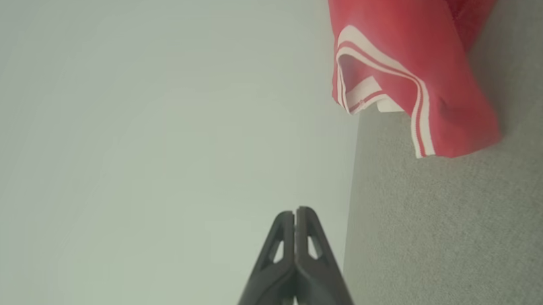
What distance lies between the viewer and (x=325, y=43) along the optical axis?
57.9 cm

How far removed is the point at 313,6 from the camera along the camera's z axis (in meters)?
0.567

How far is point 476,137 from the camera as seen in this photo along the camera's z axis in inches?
6.72

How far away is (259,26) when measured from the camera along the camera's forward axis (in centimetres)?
57.7

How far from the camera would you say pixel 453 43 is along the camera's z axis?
6.93 inches

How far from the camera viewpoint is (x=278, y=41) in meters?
0.584

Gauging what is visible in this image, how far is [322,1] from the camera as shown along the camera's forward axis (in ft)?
1.846
